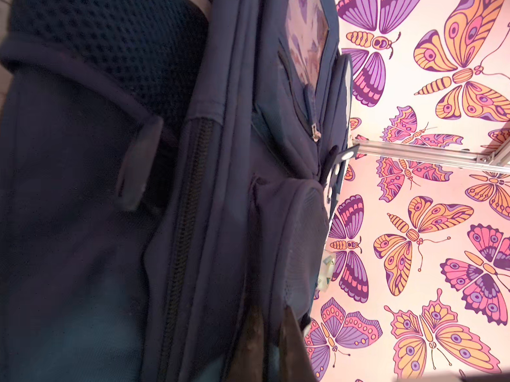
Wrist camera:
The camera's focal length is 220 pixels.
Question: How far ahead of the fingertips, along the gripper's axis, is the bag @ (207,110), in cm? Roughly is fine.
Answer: about 2 cm

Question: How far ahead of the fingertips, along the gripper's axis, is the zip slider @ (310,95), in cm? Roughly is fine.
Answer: about 11 cm

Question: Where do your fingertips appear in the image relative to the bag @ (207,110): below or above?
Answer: below

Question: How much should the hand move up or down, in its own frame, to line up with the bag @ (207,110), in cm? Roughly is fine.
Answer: up by 8 cm

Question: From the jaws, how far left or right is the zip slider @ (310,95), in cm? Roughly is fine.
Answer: right by 3 cm

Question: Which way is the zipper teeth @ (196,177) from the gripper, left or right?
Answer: left

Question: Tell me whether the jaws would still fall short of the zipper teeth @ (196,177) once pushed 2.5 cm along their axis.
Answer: no

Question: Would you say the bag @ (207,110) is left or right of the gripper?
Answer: left

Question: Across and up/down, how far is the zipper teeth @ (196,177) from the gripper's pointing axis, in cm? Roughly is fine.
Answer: left by 3 cm, up by 6 cm

